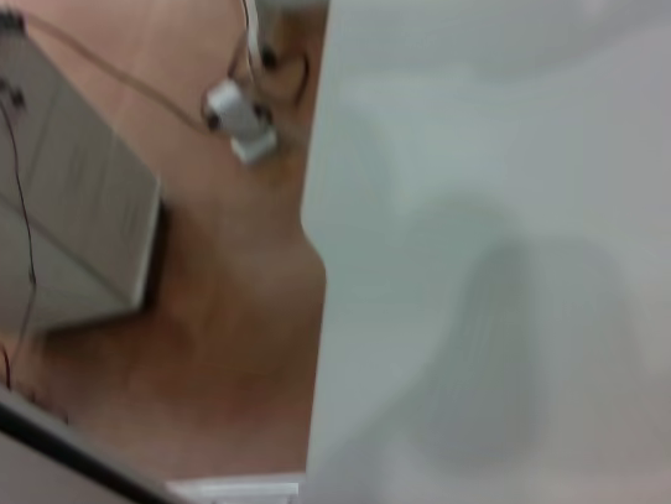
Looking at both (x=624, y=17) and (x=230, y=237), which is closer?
(x=624, y=17)

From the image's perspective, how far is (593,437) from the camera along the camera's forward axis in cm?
36.9

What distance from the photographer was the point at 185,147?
187.5cm

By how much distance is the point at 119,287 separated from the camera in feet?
5.124

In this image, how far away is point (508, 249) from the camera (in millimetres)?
445

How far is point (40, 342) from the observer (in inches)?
65.17

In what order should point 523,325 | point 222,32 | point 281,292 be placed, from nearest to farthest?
point 523,325, point 281,292, point 222,32

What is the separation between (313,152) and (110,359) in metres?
1.157

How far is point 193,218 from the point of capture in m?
1.731

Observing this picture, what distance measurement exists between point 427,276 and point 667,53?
0.222 meters

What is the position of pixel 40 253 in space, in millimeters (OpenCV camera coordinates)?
(-548, 3, 1419)

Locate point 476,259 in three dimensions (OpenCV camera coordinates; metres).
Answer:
(0.085, 0.004, 0.448)

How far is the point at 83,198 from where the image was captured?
1507mm

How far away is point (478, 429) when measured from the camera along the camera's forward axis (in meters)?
0.388

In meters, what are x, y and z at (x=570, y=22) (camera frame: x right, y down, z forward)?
(0.168, -0.163, 0.538)

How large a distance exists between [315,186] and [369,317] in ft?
0.391

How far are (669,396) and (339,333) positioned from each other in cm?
18.2

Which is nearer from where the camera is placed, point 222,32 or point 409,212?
point 409,212

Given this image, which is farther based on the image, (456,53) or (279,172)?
(279,172)

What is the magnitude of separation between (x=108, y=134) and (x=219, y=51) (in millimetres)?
532

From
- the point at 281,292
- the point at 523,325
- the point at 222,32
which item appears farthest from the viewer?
the point at 222,32

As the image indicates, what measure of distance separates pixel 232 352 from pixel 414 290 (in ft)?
3.531

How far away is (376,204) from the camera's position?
49.6 cm
